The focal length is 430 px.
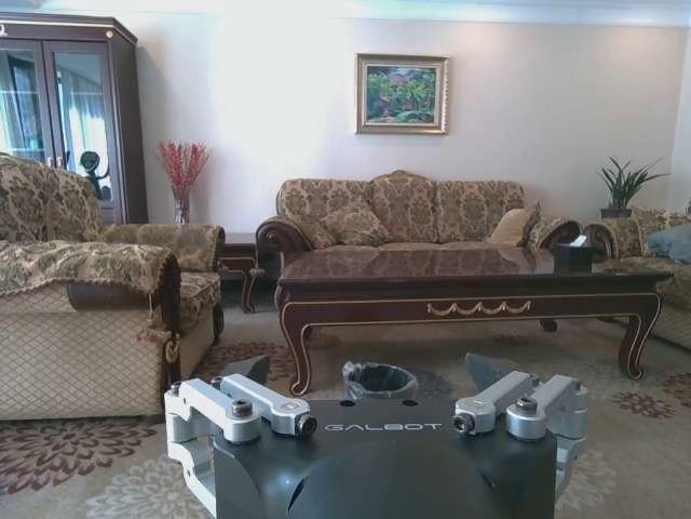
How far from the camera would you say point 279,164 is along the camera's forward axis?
3.662m

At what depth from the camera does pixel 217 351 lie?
90.08 inches

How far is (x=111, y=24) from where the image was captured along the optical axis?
2.973 metres

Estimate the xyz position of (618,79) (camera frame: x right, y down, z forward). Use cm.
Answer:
(243.1, -167.0, 379.6)

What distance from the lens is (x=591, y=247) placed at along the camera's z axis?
1916mm

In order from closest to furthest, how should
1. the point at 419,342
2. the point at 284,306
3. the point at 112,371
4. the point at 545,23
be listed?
1. the point at 112,371
2. the point at 284,306
3. the point at 419,342
4. the point at 545,23

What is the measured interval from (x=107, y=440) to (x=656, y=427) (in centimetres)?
195.7

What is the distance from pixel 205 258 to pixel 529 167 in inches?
118.81

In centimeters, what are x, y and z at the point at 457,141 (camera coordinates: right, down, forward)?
(96.9, -109.7, 375.9)

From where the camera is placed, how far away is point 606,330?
2.635 meters

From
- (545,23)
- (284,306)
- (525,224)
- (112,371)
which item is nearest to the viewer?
(112,371)

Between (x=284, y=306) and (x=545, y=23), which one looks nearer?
(x=284, y=306)

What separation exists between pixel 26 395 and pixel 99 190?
2.090m

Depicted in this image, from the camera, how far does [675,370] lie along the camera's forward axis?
2032mm

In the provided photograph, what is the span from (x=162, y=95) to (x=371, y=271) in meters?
2.728

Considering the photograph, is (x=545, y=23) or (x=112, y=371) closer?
(x=112, y=371)

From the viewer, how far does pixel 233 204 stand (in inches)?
145.05

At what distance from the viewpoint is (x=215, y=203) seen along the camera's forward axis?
366.9 cm

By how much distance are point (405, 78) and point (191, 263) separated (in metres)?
2.495

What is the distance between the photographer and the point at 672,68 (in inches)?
150.57

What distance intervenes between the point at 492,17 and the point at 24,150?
389.1cm

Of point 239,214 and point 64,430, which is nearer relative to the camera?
point 64,430

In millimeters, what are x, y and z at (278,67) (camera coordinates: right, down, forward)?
(-579, -1646, 3533)
